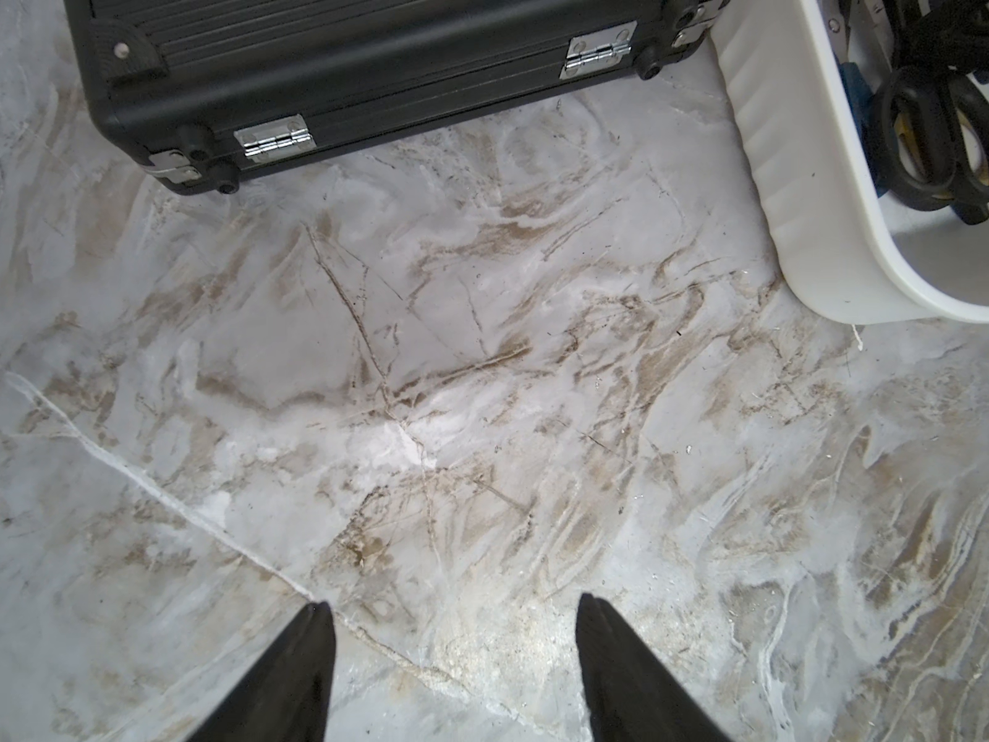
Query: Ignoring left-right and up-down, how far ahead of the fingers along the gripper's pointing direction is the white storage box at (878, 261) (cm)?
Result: 10.4
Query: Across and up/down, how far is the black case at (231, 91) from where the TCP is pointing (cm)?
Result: left by 9.4 / up by 11.1
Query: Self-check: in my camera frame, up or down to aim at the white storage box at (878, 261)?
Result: up
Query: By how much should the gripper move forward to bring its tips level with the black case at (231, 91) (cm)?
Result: 14.2
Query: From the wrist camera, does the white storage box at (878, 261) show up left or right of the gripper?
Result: right
